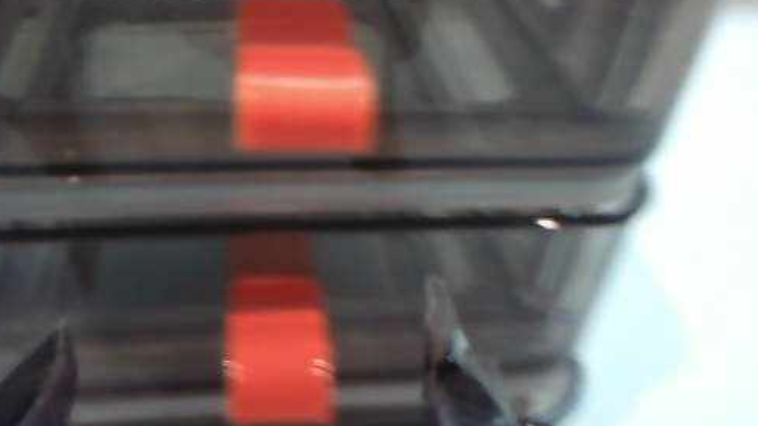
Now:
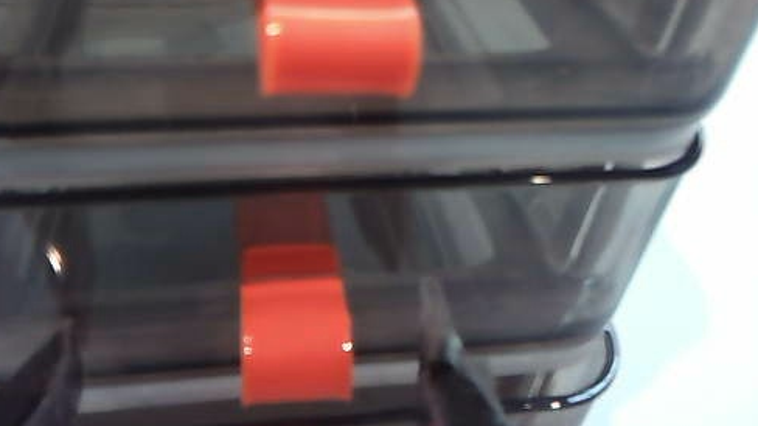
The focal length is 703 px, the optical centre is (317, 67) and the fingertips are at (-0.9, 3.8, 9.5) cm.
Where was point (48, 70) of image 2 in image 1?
[54, 114]
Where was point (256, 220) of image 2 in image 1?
[243, 251]
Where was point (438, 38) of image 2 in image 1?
[425, 79]
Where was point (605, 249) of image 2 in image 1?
[566, 286]
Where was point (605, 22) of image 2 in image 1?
[560, 75]
